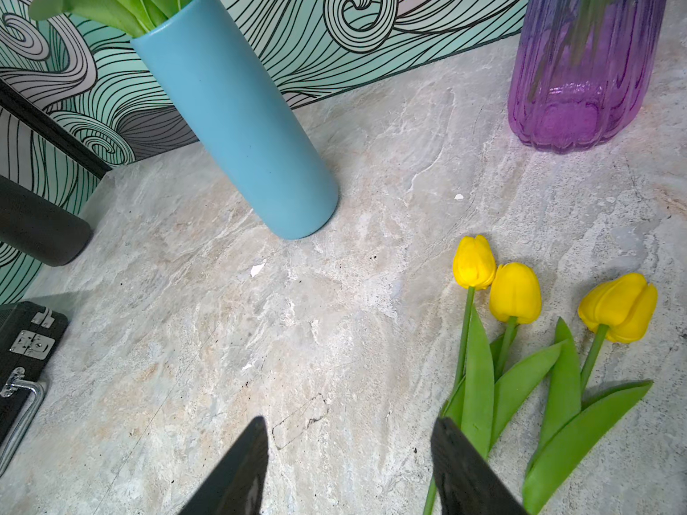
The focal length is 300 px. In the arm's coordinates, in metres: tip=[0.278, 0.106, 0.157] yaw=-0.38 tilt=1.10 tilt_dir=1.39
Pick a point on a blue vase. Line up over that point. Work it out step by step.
Blue vase: pixel (197, 53)
Spot straight below the gripper: (427, 464)
Error right in the image ≈ -0.102 m
Error up in the image ≈ 0.231 m
Image right, in the arm's axes = (cos(yaw), sin(yaw)) = (cos(-0.38), sin(-0.38)) = (0.929, -0.371)
Image up, in the arm's axes = (-sin(yaw), cos(yaw)) = (0.371, 0.929)
Move = error right × image right + error up × image up = -0.102 × (0.929, -0.371) + 0.231 × (0.371, 0.929) = (-0.009, 0.252) m
New position = tip + move = (0.278, 0.106) + (-0.009, 0.252) = (0.269, 0.358) m
Length of the move = √((-0.009)² + 0.252²) = 0.252 m
Already lined up (within 0.02 m)? 0.252 ≥ 0.02, so no
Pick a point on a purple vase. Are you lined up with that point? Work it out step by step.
Purple vase: pixel (583, 67)
Spot straight below the gripper: (427, 464)
Error right in the image ≈ 0.170 m
Error up in the image ≈ 0.242 m
Image right, in the arm's axes = (cos(yaw), sin(yaw)) = (cos(-0.38), sin(-0.38)) = (0.929, -0.371)
Image up, in the arm's axes = (-sin(yaw), cos(yaw)) = (0.371, 0.929)
Move = error right × image right + error up × image up = 0.170 × (0.929, -0.371) + 0.242 × (0.371, 0.929) = (0.248, 0.162) m
New position = tip + move = (0.278, 0.106) + (0.248, 0.162) = (0.526, 0.268) m
Length of the move = √(0.248² + 0.162²) = 0.296 m
Lined up (within 0.02 m)? 0.296 ≥ 0.02, so no
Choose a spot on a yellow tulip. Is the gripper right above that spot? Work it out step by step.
Yellow tulip: pixel (473, 258)
Spot straight below the gripper: (427, 464)
Error right in the image ≈ 0.062 m
Error up in the image ≈ 0.133 m
Image right, in the arm's axes = (cos(yaw), sin(yaw)) = (cos(-0.38), sin(-0.38)) = (0.929, -0.371)
Image up, in the arm's axes = (-sin(yaw), cos(yaw)) = (0.371, 0.929)
Move = error right × image right + error up × image up = 0.062 × (0.929, -0.371) + 0.133 × (0.371, 0.929) = (0.107, 0.101) m
New position = tip + move = (0.278, 0.106) + (0.107, 0.101) = (0.385, 0.207) m
Length of the move = √(0.107² + 0.101²) = 0.147 m
Lined up (within 0.02 m)? 0.147 ≥ 0.02, so no
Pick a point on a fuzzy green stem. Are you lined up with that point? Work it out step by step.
Fuzzy green stem: pixel (603, 328)
Spot straight below the gripper: (427, 464)
Error right in the image ≈ 0.131 m
Error up in the image ≈ 0.071 m
Image right, in the arm's axes = (cos(yaw), sin(yaw)) = (cos(-0.38), sin(-0.38)) = (0.929, -0.371)
Image up, in the arm's axes = (-sin(yaw), cos(yaw)) = (0.371, 0.929)
Move = error right × image right + error up × image up = 0.131 × (0.929, -0.371) + 0.071 × (0.371, 0.929) = (0.148, 0.017) m
New position = tip + move = (0.278, 0.106) + (0.148, 0.017) = (0.426, 0.123) m
Length of the move = √(0.148² + 0.017²) = 0.149 m
Lined up (within 0.02 m)? 0.149 ≥ 0.02, so no
